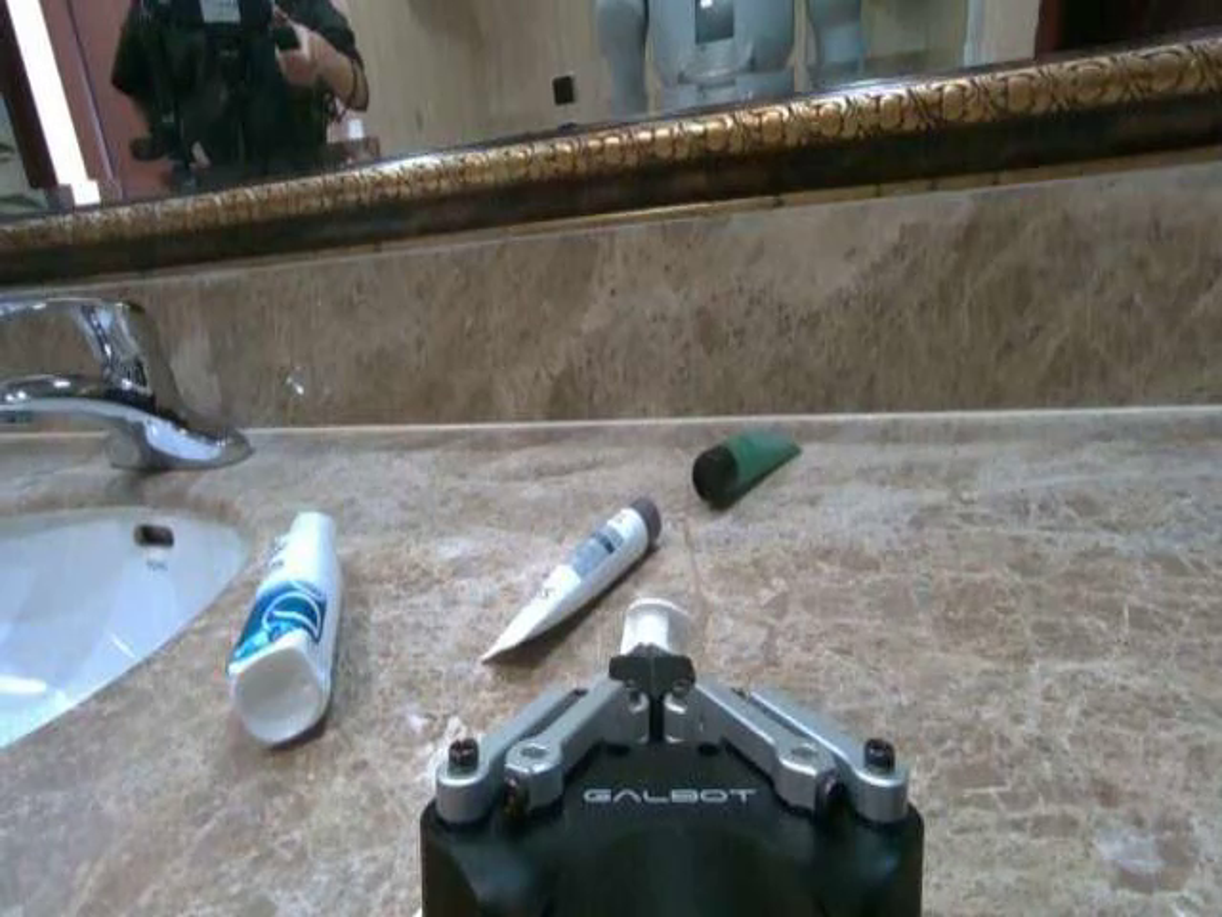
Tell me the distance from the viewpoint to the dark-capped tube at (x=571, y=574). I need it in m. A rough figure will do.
0.30 meters

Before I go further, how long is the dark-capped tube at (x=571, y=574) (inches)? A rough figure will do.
4 inches

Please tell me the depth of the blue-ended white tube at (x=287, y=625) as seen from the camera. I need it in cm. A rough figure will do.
26 centimeters

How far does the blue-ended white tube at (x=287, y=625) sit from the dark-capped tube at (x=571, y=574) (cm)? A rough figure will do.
12 centimeters

